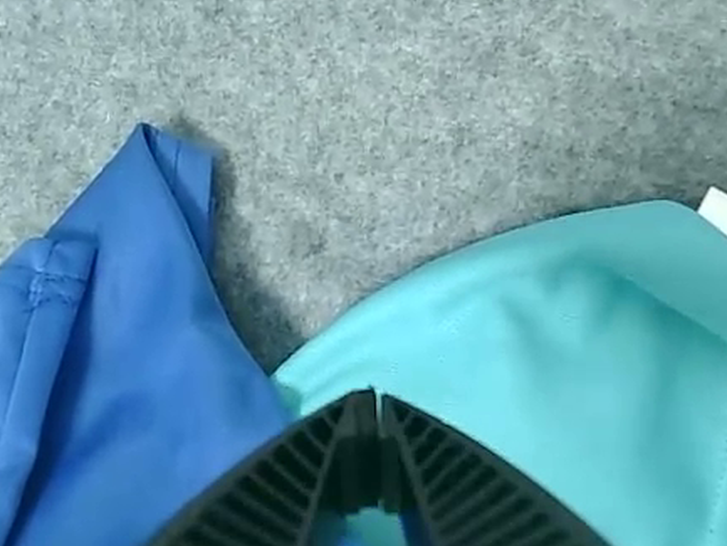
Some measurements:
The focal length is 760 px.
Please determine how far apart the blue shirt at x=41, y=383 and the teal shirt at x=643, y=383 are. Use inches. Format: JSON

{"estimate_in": 6.4}

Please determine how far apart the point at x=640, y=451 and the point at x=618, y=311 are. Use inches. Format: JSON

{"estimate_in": 1.4}

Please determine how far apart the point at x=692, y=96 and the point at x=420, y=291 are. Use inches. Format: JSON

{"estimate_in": 3.6}

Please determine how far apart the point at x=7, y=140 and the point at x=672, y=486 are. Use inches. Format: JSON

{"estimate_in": 8.8}

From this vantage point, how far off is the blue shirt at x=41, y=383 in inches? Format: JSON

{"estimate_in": 8.5}

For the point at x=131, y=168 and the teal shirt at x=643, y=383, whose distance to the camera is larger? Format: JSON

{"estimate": "point at x=131, y=168"}

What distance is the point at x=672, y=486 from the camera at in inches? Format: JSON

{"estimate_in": 7.3}

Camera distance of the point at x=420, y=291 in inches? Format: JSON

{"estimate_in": 8.1}

